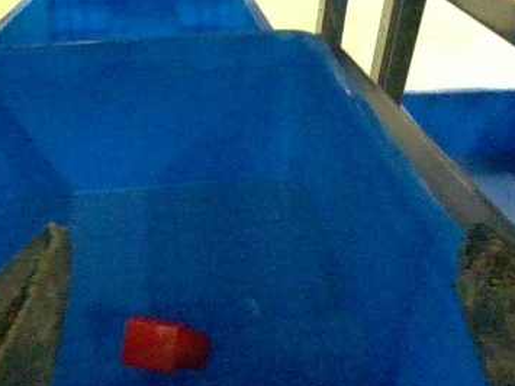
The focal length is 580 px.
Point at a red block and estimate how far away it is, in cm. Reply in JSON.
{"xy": [164, 344], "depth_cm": 39.0}
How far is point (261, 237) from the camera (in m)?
0.54
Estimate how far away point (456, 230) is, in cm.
29.6
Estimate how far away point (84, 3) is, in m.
0.95
